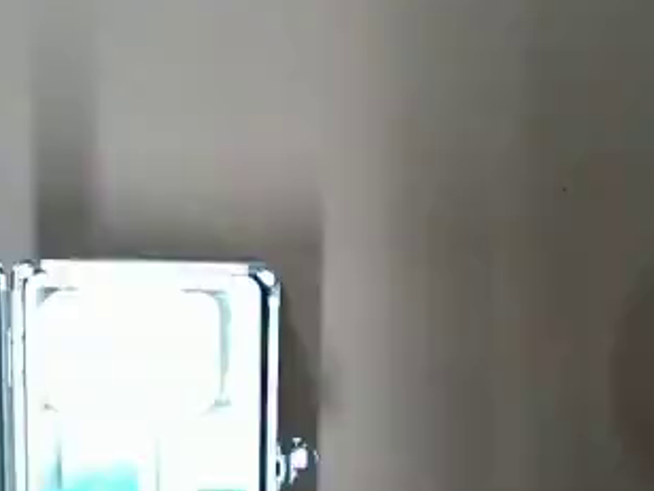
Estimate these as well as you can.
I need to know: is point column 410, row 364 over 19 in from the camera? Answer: yes
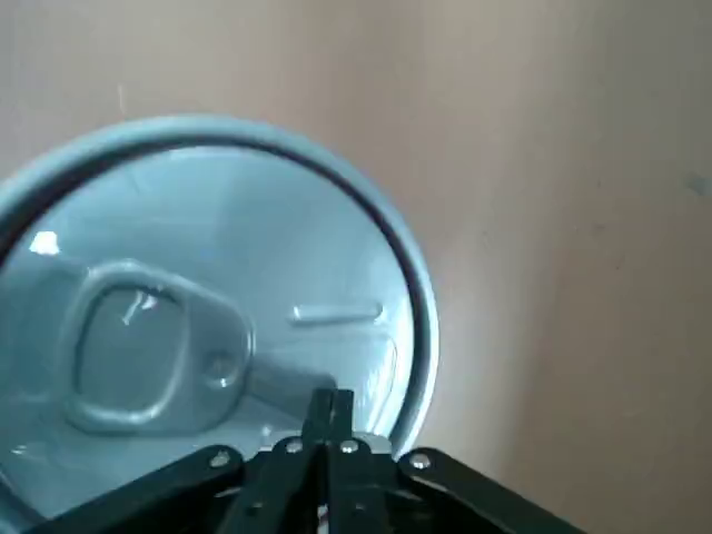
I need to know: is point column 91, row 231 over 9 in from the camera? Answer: no
